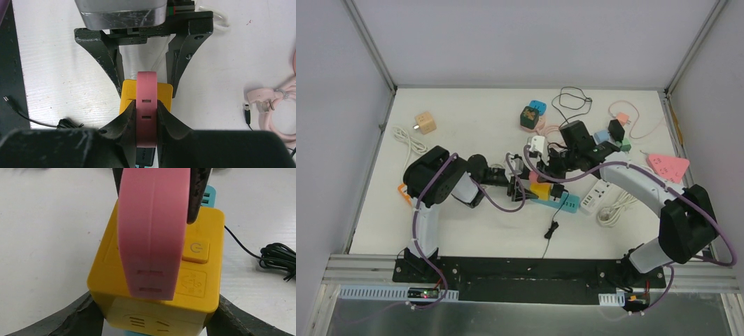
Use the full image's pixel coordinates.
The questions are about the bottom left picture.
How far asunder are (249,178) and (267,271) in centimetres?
13.7

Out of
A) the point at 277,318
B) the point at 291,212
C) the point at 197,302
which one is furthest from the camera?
the point at 291,212

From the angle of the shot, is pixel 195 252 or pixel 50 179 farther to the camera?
pixel 50 179

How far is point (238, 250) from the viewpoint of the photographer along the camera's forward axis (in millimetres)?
228

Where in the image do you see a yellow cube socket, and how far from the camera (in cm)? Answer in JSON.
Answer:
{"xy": [195, 282], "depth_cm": 10.0}

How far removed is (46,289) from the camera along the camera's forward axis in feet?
0.68

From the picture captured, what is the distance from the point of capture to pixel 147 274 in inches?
2.98

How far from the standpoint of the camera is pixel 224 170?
1.008 ft

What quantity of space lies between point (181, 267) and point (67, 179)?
0.808 ft

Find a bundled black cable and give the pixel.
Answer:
[294, 266]

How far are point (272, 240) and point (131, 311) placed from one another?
0.18 m

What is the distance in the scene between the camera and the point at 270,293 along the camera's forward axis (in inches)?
7.81

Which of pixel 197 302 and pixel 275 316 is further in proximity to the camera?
pixel 275 316

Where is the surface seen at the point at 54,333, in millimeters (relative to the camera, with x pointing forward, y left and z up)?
(80, 31, -27)

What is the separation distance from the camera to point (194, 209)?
0.09 m

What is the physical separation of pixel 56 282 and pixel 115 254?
0.12 m

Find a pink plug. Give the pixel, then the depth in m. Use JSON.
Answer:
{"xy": [154, 213], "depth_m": 0.062}

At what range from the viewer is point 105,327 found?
0.18 meters

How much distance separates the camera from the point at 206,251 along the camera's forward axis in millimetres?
106

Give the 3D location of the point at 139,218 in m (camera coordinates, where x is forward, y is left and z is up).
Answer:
(0.062, 0.002, 0.008)
